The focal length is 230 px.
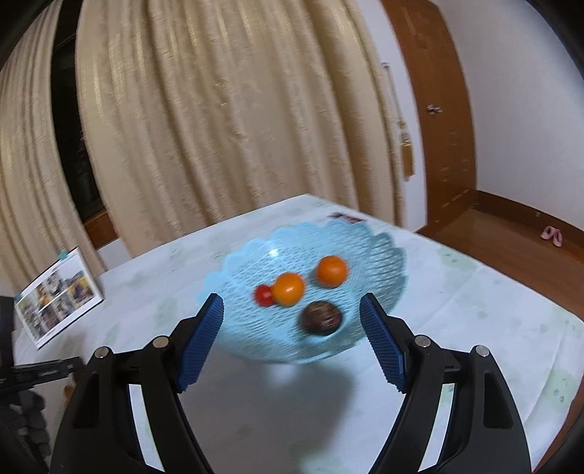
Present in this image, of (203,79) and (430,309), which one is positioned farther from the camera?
(203,79)

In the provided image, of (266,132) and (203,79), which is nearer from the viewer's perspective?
(203,79)

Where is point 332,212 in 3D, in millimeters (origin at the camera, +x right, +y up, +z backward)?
(91, 56, -471)

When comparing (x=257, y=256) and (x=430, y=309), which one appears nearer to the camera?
(x=430, y=309)

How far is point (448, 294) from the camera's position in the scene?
0.19 m

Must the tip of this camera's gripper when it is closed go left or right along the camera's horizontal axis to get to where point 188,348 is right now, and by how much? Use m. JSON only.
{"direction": "left", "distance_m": 0.039}

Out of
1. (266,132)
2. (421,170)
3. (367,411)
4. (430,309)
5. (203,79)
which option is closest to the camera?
(367,411)

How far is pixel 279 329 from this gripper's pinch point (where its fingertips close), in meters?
0.11

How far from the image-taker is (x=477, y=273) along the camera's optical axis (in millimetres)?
198

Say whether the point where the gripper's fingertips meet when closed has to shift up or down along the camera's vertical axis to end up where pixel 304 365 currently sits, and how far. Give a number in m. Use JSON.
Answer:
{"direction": "down", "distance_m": 0.077}

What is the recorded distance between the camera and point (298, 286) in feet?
0.79

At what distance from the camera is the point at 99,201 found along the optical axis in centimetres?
69.7

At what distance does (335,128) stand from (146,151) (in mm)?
667

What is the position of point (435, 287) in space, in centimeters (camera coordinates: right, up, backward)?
(16.4, -5.4, -21.0)

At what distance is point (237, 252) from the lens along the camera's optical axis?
290 millimetres

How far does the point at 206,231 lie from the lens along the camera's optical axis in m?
0.53

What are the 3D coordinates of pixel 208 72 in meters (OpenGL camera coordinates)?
(-0.271, 0.561, -0.566)

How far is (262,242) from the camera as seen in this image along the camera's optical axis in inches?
12.23

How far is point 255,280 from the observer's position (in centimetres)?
28.7

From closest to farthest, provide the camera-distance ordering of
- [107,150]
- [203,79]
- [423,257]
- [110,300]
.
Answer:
[423,257] < [110,300] < [107,150] < [203,79]

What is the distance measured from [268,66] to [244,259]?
0.75 meters

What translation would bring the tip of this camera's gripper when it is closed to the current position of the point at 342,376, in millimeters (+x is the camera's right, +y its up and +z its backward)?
(44, -78, -30)

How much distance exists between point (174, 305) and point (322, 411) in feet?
0.89

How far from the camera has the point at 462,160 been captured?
56.00 inches

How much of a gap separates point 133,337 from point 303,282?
268 mm

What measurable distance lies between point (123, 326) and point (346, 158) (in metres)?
0.88

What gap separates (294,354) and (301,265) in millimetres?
144
